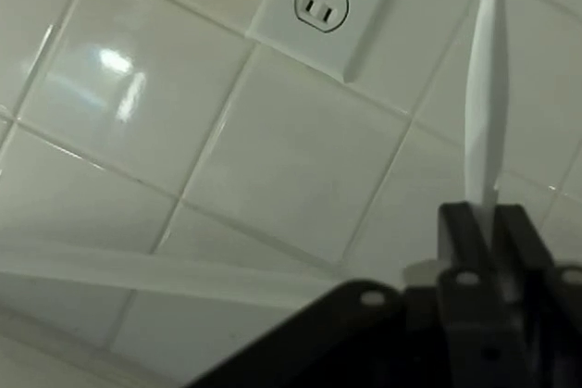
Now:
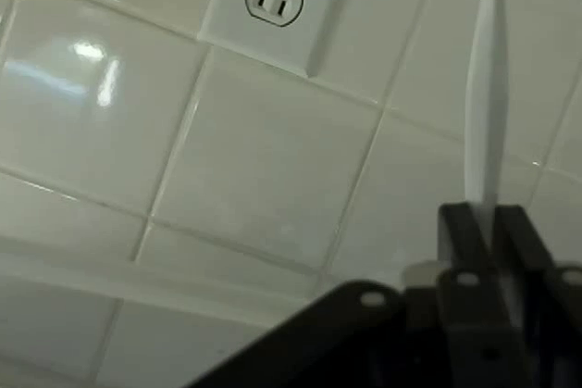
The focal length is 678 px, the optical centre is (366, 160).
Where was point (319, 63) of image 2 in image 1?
[357, 70]
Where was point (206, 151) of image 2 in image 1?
[241, 141]
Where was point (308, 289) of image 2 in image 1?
[322, 284]
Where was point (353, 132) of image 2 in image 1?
[381, 139]
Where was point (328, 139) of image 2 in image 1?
[356, 142]
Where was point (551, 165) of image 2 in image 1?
[566, 190]
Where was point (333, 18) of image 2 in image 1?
[374, 30]
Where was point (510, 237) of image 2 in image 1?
on the gripper
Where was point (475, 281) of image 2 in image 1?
on the gripper
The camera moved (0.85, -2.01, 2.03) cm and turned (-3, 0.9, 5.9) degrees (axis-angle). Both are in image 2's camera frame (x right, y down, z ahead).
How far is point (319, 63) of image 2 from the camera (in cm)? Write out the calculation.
In image 1: (357, 70)
Lens distortion: small
Corrected for the turn = (357, 70) rotated by (3, -0.9, -5.9) degrees = (335, 36)
Shift in y = 36 - 63 = -27 px
Pixels from centre = 36 - 160 = -124 px
Depth = (focal length · move down - pixels from centre · move ahead) / shift = (678 · (-2.01) - (-124) · 2.03) / (-27) = (-1362.78 - (-251.72)) / (-27) = -1111.06 / (-27) = 41.2 cm
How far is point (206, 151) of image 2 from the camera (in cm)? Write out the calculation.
In image 1: (241, 141)
Lens distortion: small
Corrected for the turn = (241, 141) rotated by (3, -0.9, -5.9) degrees = (227, 119)
Shift in y = 119 - 151 = -32 px
Pixels from centre = 119 - 160 = -41 px
Depth = (focal length · move down - pixels from centre · move ahead) / shift = (678 · (-2.01) - (-41) · 2.03) / (-32) = (-1362.78 - (-83.23)) / (-32) = -1279.55 / (-32) = 40.0 cm
